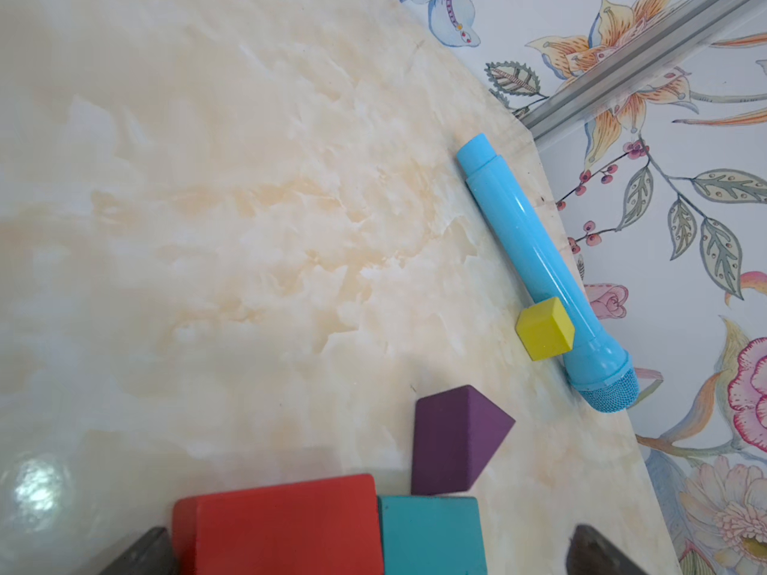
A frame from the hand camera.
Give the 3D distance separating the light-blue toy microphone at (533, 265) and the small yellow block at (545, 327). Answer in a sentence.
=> The light-blue toy microphone at (533, 265) and the small yellow block at (545, 327) sit about 2.0 inches from each other.
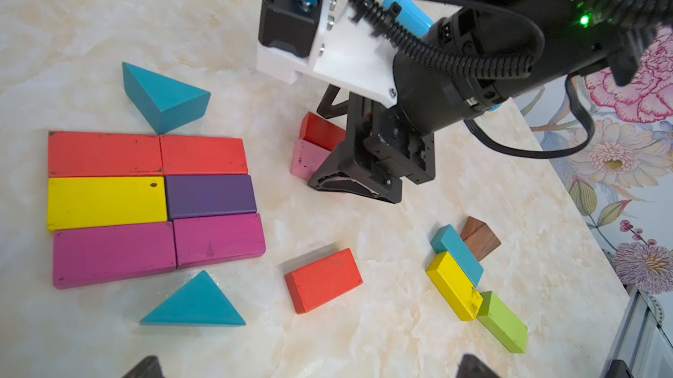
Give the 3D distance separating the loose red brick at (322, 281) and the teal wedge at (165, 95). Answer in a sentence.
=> The loose red brick at (322, 281) and the teal wedge at (165, 95) sit about 6.6 inches from each other.
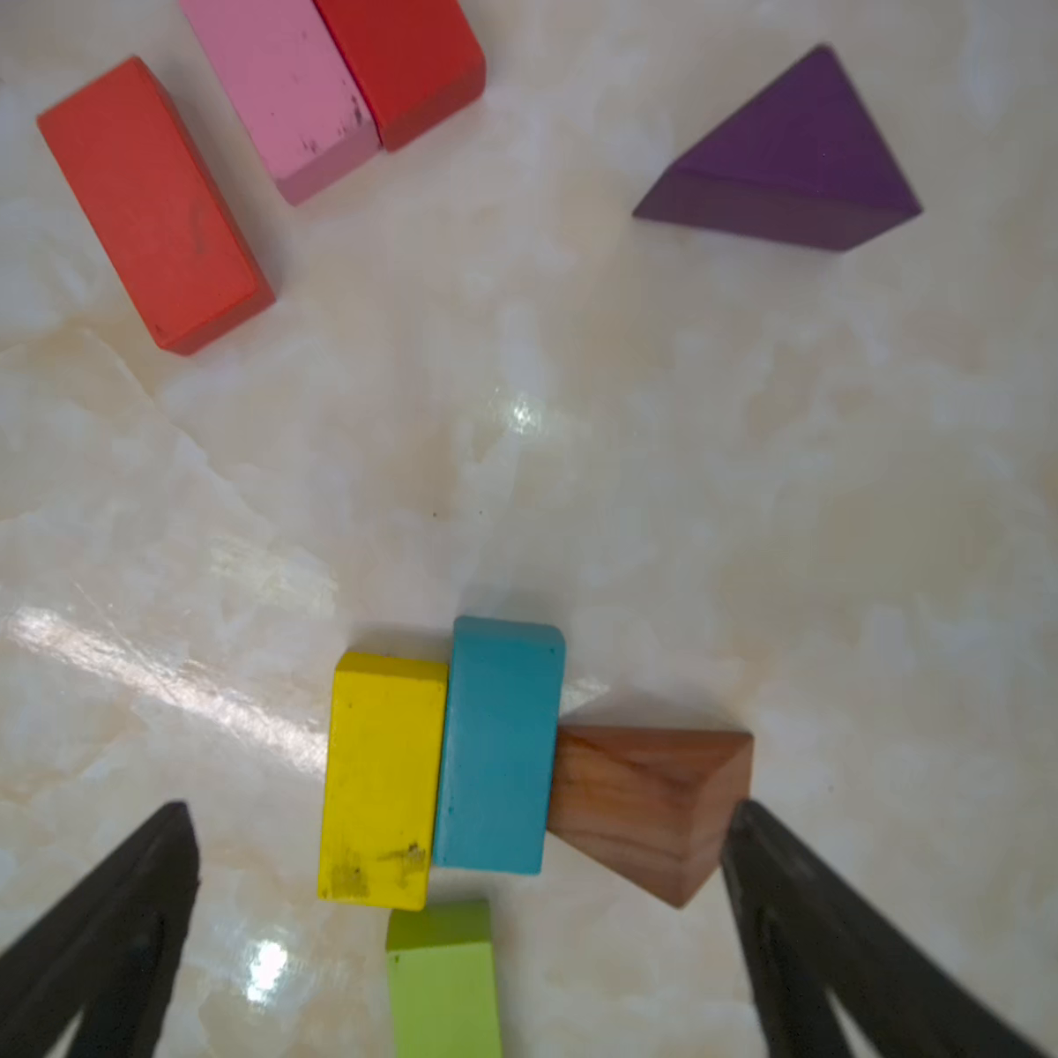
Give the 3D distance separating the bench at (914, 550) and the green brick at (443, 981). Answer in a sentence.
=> The bench at (914, 550) and the green brick at (443, 981) sit about 7.0 inches from each other.
